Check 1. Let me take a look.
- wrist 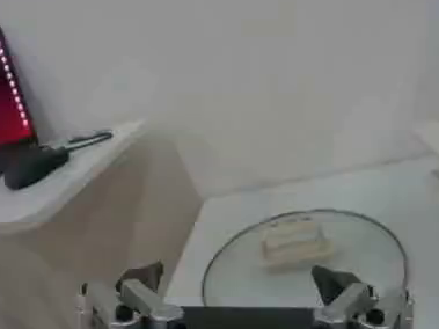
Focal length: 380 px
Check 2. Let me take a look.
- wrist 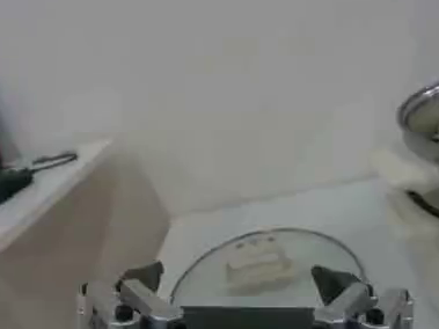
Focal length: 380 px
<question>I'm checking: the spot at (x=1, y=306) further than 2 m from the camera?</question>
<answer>no</answer>
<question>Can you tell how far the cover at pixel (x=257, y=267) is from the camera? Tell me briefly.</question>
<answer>I'd say 0.532 m.</answer>
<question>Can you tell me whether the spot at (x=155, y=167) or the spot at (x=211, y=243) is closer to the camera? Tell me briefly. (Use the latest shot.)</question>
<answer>Closer: the spot at (x=211, y=243)</answer>
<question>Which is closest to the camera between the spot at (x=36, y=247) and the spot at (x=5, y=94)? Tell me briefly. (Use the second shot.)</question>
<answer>The spot at (x=5, y=94) is in front.</answer>
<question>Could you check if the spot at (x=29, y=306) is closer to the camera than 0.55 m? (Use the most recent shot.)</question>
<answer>no</answer>
